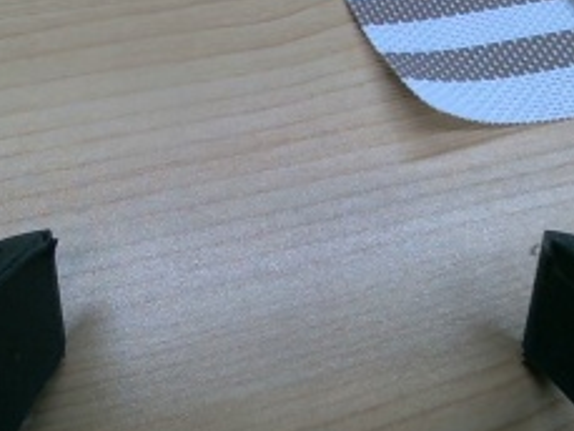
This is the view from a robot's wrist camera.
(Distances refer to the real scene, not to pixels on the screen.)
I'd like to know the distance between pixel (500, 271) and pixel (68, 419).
8.6cm.
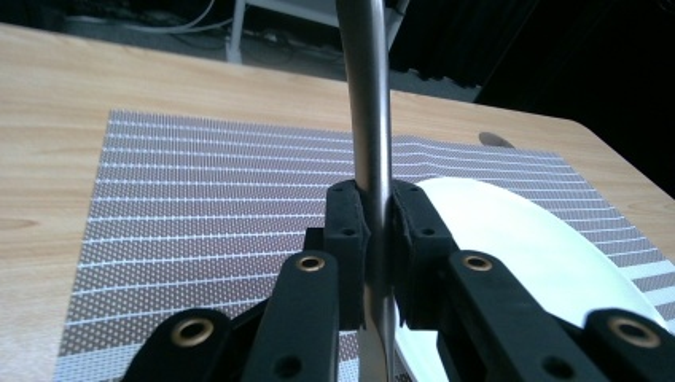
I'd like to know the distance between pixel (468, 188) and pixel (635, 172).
35.9cm.
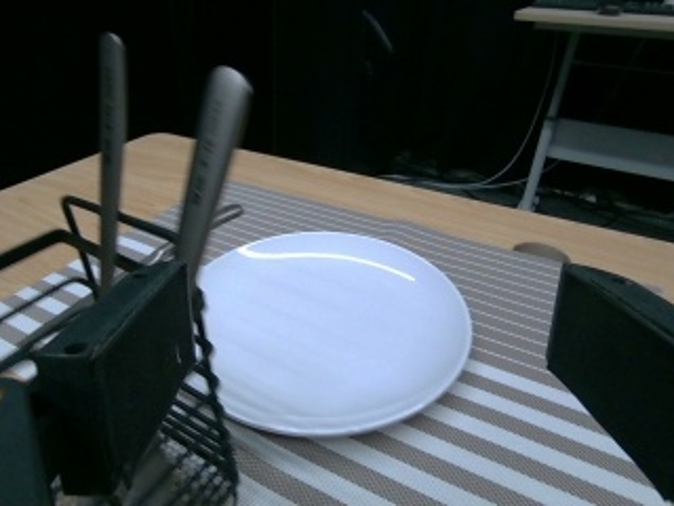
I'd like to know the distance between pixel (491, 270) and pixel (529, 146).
168.5cm.
